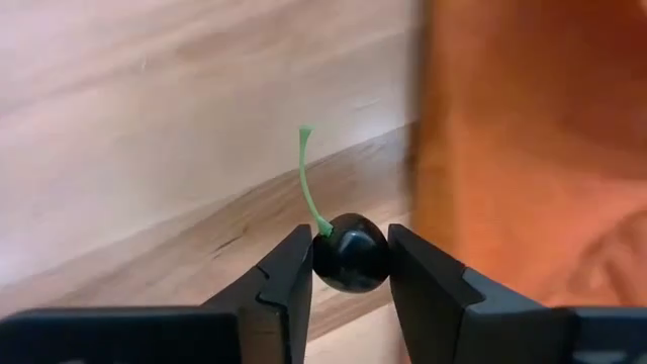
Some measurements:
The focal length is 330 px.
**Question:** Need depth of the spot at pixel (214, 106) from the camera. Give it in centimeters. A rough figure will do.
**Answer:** 15 cm

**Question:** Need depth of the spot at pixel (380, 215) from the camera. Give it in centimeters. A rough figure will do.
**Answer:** 17 cm

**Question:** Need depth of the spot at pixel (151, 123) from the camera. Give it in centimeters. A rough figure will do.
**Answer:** 14 cm

